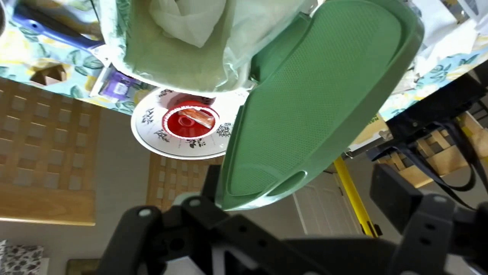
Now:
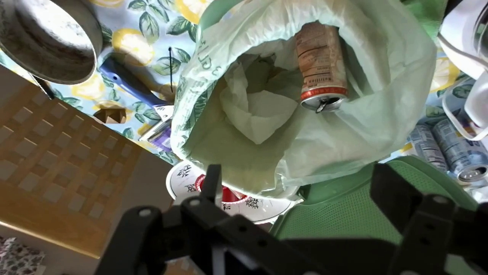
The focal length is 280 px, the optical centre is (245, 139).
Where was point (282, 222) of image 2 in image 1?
[243, 112]
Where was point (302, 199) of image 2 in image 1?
[255, 83]
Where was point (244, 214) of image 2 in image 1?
[219, 143]
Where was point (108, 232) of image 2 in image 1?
[95, 199]
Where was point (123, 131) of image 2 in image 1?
[70, 91]
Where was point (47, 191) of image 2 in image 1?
[16, 177]
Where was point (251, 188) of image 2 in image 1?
[206, 87]
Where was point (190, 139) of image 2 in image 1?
[130, 51]
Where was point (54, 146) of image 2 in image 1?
[4, 131]
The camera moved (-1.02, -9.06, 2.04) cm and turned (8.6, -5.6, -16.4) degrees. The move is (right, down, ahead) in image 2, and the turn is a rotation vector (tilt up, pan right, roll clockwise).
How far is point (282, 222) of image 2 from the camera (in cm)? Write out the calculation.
Match in image 1: (243, 112)
Lens distortion: small
With the camera's turn undone = (243, 112) rotated by (-8.6, 5.6, 16.4) degrees = (272, 158)
Parallax in y = 158 - 222 = -64 px
Pixels from centre = 158 - 139 = 19 px
Depth = (focal length * move down - pixels from centre * move ahead) / parallax = (280 * (-9.06) - 19 * 2.04) / (-64) = (-2536.8 - 38.76) / (-64) = -2575.56 / (-64) = 40.2 cm
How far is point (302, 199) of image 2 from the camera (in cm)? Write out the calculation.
Match in image 1: (255, 83)
Lens distortion: small
With the camera's turn undone = (255, 83) rotated by (-8.6, 5.6, 16.4) degrees = (291, 134)
Parallax in y = 134 - 199 = -65 px
Pixels from centre = 134 - 139 = -5 px
Depth = (focal length * move down - pixels from centre * move ahead) / parallax = (280 * (-9.06) - (-5) * 2.04) / (-65) = (-2536.8 - (-10.2)) / (-65) = -2526.6 / (-65) = 38.9 cm
